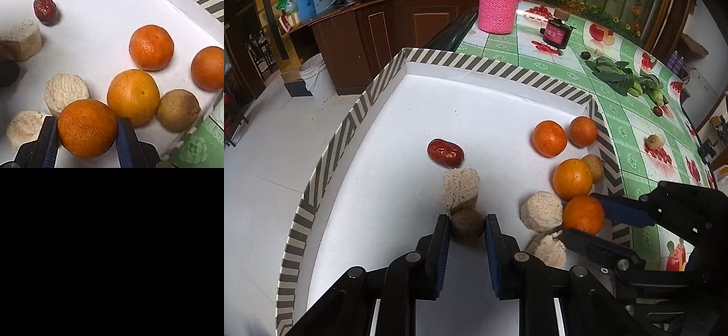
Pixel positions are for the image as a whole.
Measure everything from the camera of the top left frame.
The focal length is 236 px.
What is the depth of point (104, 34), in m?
0.189
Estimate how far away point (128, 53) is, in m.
0.178
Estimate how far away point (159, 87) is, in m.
0.162
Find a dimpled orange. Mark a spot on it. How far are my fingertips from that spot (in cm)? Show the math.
Where the fingertips would meet: at (87, 128), depth: about 12.9 cm
Dimpled orange: at (87, 133), depth: about 10.6 cm
Ahead = object depth - fingertip depth = 10.6 - 12.9 = -2.3 cm
Right of the fingertips: about 0.0 cm
Down from the fingertips: about -0.4 cm
Distance = sqrt(ahead^2 + right^2 + down^2) = sqrt((-2.3)^2 + 0.0^2 + (-0.4)^2) = 2.3 cm
